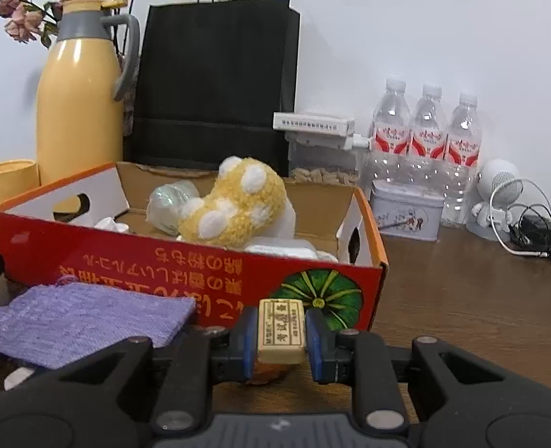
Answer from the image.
the spot at (169, 156) distance from viewpoint:
0.548 m
depth margin the spot at (414, 98) over the spot at (78, 227):
0.316 m
direct distance the spot at (503, 36)–the spot at (414, 98):
0.215 m
